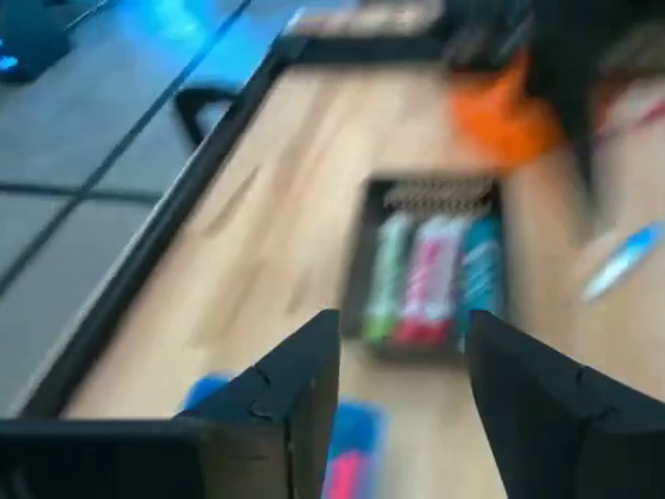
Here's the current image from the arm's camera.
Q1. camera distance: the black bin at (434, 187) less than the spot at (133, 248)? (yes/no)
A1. yes

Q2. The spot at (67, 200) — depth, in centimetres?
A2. 193.8 centimetres

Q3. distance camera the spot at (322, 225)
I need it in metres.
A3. 0.413 metres

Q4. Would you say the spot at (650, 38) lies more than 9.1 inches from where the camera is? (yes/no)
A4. no

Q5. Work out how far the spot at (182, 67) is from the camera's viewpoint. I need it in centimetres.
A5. 265.1 centimetres

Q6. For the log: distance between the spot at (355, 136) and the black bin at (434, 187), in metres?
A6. 0.166 metres

